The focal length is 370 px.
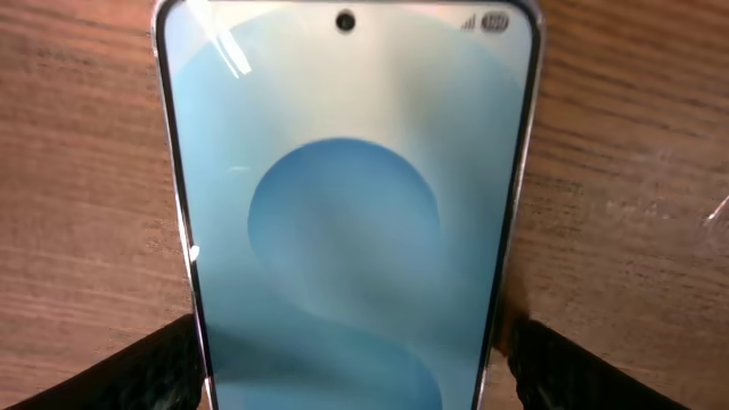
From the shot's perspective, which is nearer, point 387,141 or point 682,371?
point 387,141

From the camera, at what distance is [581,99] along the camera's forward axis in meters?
0.077

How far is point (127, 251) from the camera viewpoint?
0.089 metres

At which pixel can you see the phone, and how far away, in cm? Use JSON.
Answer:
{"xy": [349, 193], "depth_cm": 7.6}

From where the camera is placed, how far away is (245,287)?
0.271 ft

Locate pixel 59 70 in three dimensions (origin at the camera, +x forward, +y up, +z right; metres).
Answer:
(0.076, 0.028, -0.063)

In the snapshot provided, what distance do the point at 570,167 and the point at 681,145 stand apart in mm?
24

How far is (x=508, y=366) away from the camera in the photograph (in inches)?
3.96

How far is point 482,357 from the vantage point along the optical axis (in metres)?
0.094

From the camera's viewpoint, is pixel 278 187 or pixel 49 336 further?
pixel 49 336

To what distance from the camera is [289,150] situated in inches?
2.86

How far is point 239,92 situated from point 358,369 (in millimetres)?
69

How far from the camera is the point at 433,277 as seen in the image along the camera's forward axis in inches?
3.28

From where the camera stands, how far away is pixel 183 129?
72 millimetres

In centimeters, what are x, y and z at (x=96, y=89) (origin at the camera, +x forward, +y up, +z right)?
(7.7, 2.5, -5.6)

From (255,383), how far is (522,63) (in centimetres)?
9.4

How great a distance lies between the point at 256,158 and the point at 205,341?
0.158 feet
